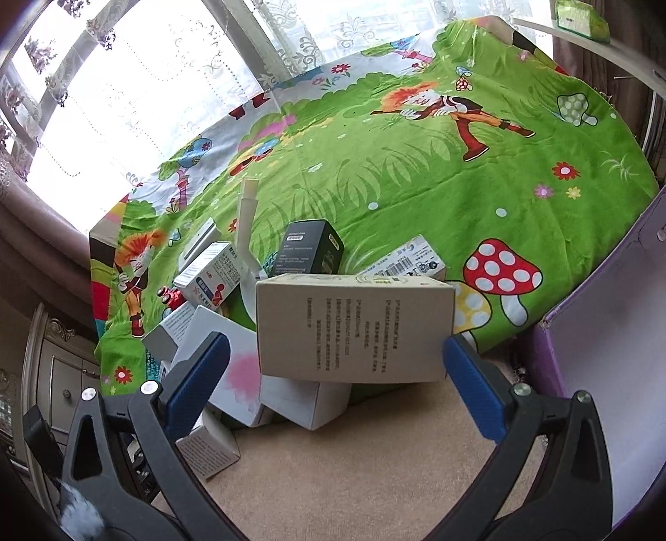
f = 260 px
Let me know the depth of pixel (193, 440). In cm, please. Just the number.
11.9
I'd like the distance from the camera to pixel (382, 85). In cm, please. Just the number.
41.6
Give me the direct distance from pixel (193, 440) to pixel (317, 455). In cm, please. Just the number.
8.5
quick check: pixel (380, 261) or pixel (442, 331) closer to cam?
pixel (442, 331)
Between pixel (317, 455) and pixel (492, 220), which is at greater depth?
pixel (492, 220)
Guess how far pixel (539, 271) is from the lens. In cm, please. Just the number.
14.7
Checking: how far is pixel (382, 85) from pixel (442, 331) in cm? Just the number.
48.4
